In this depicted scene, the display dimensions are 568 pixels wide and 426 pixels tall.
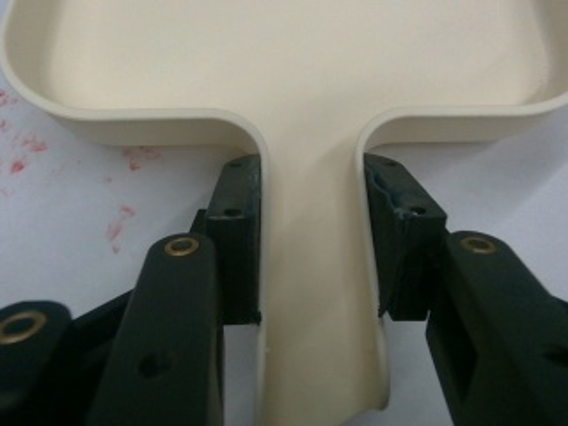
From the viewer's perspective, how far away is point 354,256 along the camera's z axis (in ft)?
0.327

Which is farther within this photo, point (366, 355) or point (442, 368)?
point (366, 355)

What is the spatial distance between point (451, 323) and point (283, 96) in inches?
3.26

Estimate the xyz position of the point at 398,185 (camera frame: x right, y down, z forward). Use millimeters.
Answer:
(25, -6, 84)

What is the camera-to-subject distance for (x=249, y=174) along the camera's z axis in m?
0.090

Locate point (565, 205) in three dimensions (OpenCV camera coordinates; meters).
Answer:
(0.091, -0.003, 0.123)

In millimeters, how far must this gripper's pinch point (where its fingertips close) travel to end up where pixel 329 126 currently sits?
25

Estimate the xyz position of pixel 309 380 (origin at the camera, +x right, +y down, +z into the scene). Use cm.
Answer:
(0.6, 4.0, 9.2)

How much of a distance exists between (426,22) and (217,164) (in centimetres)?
8.6

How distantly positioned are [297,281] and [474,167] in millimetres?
73

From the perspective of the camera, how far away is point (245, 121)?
9.9 cm

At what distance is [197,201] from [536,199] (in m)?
0.110

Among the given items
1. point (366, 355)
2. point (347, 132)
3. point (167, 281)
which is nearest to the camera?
point (167, 281)

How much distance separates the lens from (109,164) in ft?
0.425

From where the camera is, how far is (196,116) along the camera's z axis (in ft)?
0.316

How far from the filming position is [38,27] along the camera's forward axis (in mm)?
118

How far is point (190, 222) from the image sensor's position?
0.124m

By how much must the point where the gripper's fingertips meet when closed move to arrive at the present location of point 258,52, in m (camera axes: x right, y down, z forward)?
(-0.015, -0.048, 0.018)

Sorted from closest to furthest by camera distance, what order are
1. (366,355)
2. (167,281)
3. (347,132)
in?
(167,281)
(366,355)
(347,132)

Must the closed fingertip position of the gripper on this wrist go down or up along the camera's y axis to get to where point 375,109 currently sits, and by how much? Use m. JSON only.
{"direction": "up", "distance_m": 0.028}

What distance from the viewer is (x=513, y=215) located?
0.402ft

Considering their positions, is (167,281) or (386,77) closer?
(167,281)

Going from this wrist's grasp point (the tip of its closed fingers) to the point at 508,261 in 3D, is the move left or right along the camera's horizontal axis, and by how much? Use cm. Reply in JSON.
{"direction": "right", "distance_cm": 3.2}

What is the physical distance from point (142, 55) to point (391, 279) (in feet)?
0.342

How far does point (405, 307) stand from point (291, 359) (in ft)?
0.104

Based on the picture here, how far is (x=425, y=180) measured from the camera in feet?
0.411

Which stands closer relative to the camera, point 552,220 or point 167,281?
point 167,281
